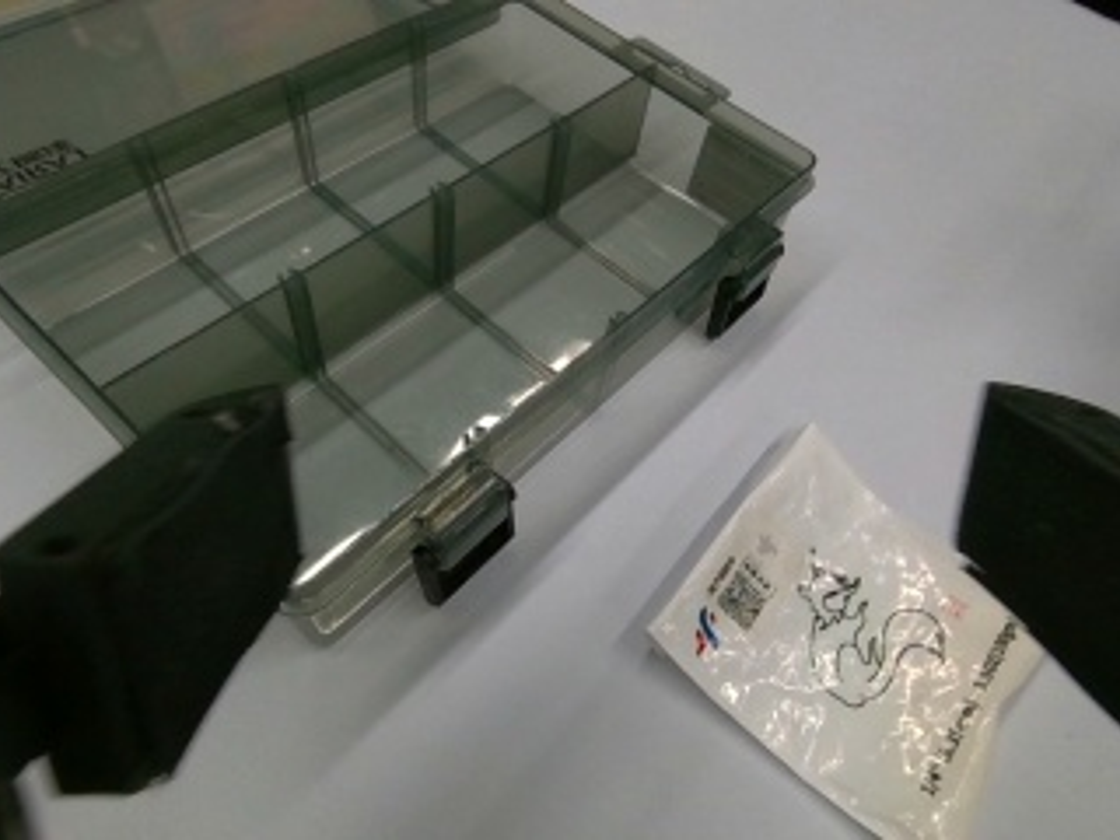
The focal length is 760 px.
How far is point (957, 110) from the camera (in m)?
0.339
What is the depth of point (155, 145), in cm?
20.5
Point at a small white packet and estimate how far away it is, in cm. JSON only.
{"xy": [831, 624], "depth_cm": 19.4}
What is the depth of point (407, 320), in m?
0.227
